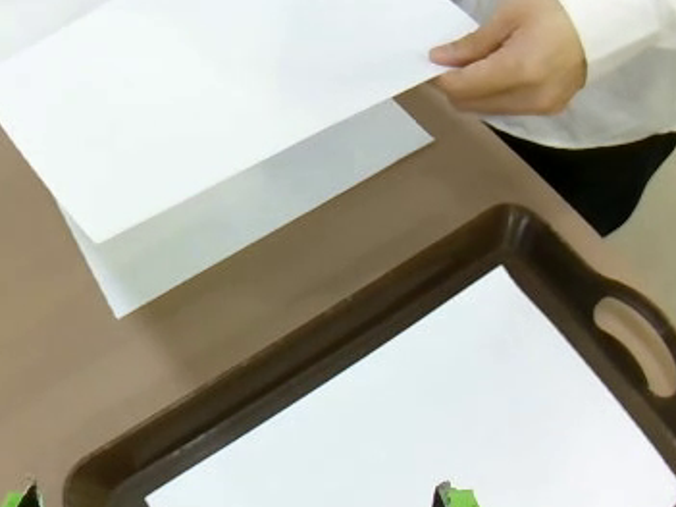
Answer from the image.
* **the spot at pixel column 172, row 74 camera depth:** 444 mm
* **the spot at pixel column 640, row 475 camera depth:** 416 mm
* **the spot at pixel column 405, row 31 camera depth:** 452 mm
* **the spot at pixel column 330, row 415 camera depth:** 448 mm
